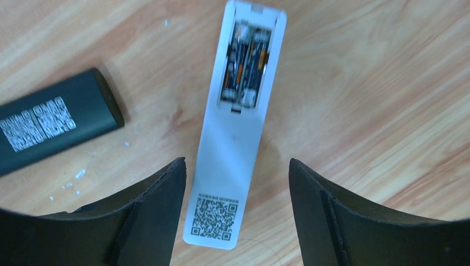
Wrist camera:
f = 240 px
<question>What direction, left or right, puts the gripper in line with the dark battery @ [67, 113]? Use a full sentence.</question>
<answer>Compared with the jaws, the dark battery @ [67, 113] is off to the left.</answer>
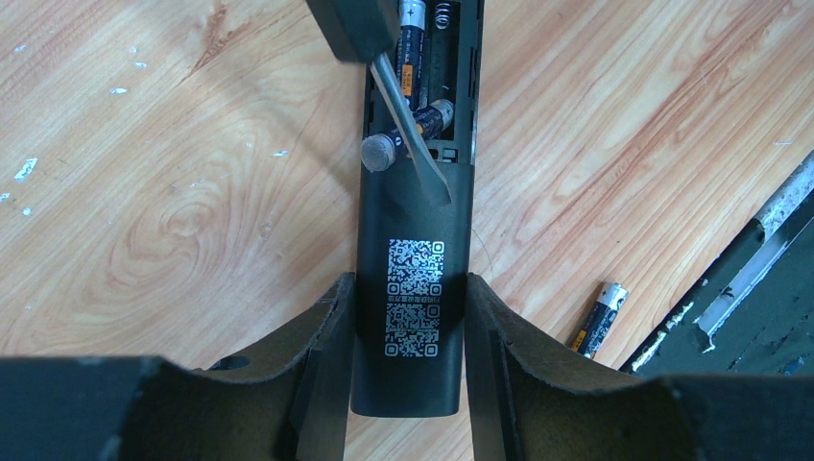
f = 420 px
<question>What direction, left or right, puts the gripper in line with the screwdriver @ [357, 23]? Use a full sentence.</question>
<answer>Compared with the jaws, the screwdriver @ [357, 23] is off to the left.</answer>
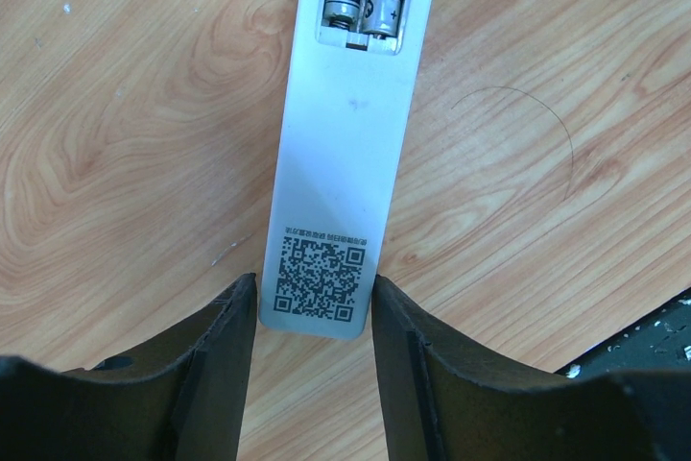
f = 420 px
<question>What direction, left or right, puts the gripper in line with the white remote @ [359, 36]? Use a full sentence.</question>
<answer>Compared with the jaws, the white remote @ [359, 36] is off to the right.</answer>
